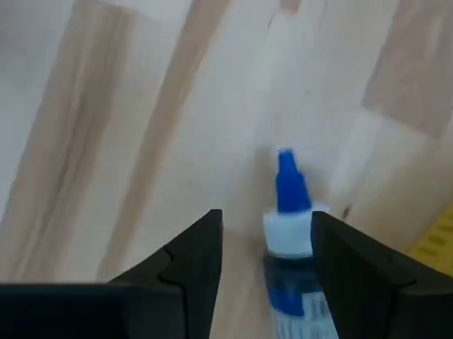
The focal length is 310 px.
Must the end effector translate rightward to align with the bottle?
yes
